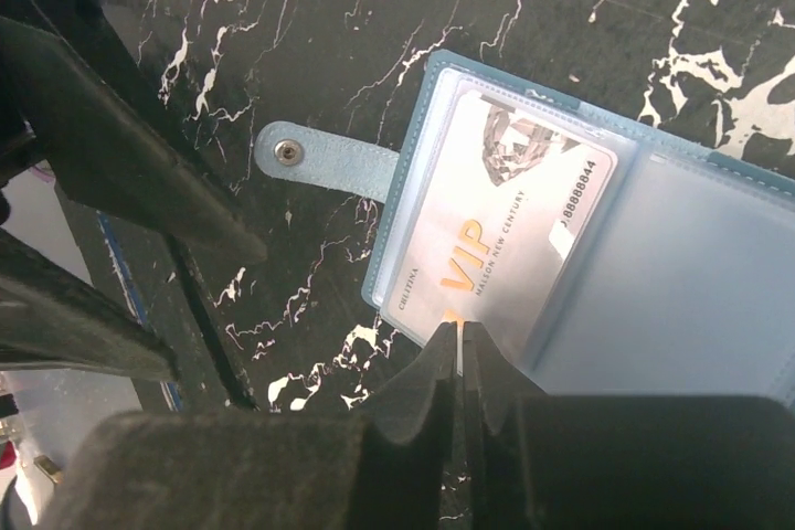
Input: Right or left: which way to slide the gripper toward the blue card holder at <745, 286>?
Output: right
